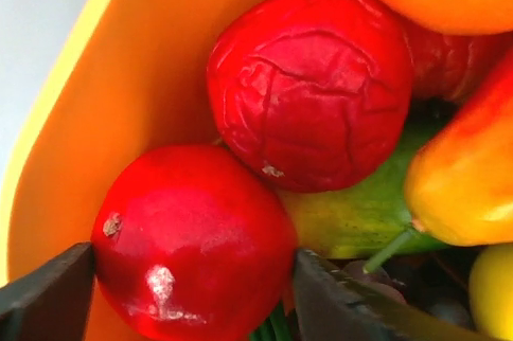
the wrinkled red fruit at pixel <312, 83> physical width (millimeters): 59
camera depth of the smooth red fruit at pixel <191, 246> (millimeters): 120
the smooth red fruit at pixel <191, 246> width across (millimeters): 68
